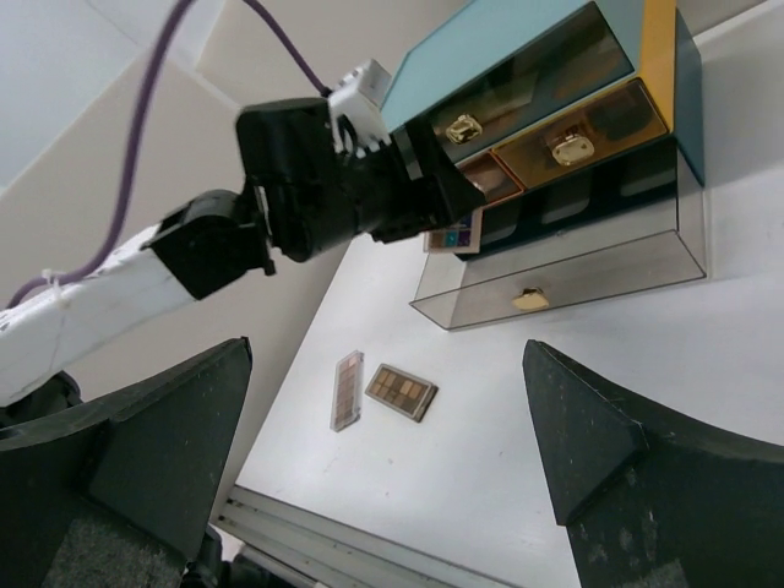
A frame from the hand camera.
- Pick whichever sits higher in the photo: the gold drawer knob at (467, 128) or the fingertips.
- The gold drawer knob at (467, 128).
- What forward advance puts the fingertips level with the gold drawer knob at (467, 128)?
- About 37.5 centimetres.
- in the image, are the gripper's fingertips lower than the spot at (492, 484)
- No.
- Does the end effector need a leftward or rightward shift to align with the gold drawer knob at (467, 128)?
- Right.
